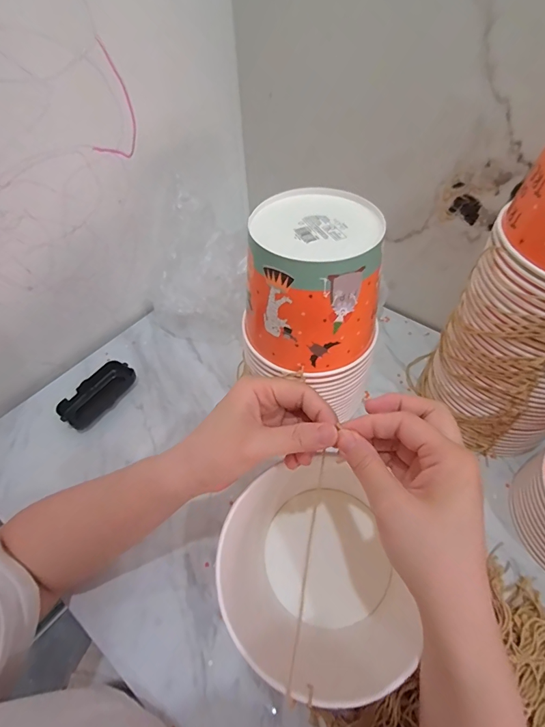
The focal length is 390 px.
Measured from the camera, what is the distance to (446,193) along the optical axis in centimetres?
50.0

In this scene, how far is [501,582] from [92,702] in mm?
394

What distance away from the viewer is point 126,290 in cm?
61.3

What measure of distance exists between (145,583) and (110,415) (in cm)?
23.0

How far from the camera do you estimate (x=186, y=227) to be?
0.617 m

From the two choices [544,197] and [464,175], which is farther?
[464,175]

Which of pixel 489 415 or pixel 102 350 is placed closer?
pixel 489 415

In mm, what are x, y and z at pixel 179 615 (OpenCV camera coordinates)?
(-95, 258, 401)

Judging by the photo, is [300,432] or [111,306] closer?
[300,432]

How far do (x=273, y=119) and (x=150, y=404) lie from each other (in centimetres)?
45.2

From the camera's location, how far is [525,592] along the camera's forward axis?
0.396 m

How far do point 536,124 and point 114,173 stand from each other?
1.639 ft

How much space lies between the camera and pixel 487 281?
0.380 m

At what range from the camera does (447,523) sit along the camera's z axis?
0.220 metres

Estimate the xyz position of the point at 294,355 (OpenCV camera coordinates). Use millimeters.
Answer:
(23, -8, 411)

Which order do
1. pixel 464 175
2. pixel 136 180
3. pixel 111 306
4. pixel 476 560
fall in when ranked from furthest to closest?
pixel 111 306
pixel 136 180
pixel 464 175
pixel 476 560

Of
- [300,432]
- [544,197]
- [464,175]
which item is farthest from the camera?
[464,175]

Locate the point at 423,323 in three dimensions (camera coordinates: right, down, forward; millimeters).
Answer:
(245, -65, 634)

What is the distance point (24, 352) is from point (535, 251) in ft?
2.013

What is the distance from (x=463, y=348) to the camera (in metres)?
0.431

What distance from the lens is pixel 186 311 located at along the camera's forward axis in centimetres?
60.5

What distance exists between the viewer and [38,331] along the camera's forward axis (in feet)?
1.792
